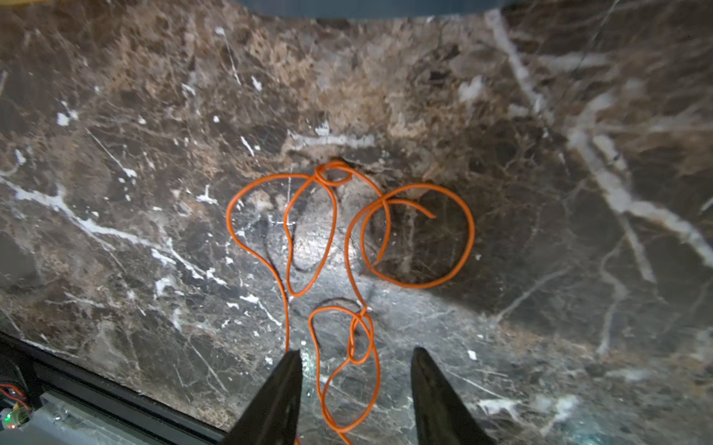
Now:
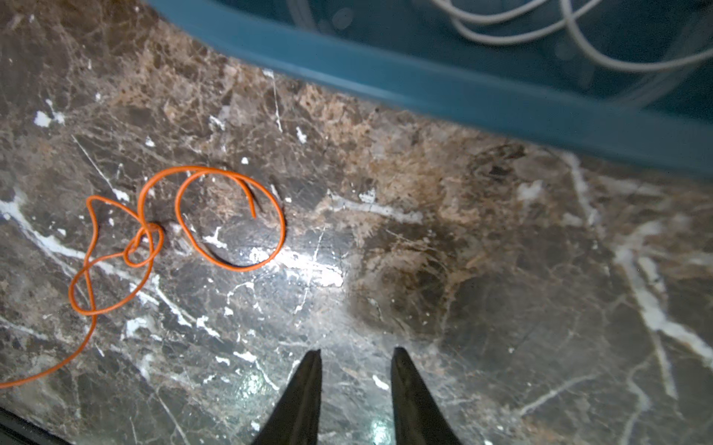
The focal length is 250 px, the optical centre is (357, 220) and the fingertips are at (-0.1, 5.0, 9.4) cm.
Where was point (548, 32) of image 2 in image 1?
out of view
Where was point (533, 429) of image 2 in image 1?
[512, 334]
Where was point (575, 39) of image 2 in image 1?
out of view
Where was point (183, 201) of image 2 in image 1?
[176, 167]
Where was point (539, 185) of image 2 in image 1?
[479, 81]
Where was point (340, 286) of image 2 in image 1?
[314, 220]
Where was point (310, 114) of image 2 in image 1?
[260, 61]
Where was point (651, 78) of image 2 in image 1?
out of view
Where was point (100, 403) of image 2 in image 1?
[151, 355]
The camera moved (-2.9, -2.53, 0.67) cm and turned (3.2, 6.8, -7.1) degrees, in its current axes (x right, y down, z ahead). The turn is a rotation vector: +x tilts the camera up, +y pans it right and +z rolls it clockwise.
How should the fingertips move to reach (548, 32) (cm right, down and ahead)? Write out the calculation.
Same point in image 1: out of view, so can't triangulate
Depth ≈ 7.8 cm
Right of the camera ≈ 6.0 cm
Down from the camera ≈ -5.5 cm
Offset = (right, down, depth) - fingertips = (6.0, -5.5, 7.8) - (-0.1, 5.0, 9.4) = (6.1, -10.5, -1.6) cm
Between the fingers? no
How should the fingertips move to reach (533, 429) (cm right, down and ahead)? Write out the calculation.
Same point in image 1: (512, 334)
Lens distortion: small
Corrected for the turn = (512, 334) rotated by (-3.2, -6.8, 7.1) degrees = (462, 360)
Shift in x = 462 - 533 = -71 px
Pixels from centre = 462 - 357 = 105 px
Depth = (focal length * move right - pixels from centre * move ahead) / shift = (250 * (-2.9) - 105 * 0.67) / (-71) = (-725 - 70.35) / (-71) = -795.35 / (-71) = 11.2 cm
Right of the camera ≈ 8.0 cm
Down from the camera ≈ 8.9 cm
Offset = (right, down, depth) - fingertips = (8.0, 8.9, 11.2) - (-0.1, 5.0, 9.4) = (8.1, 3.9, 1.8) cm
Between the fingers? no
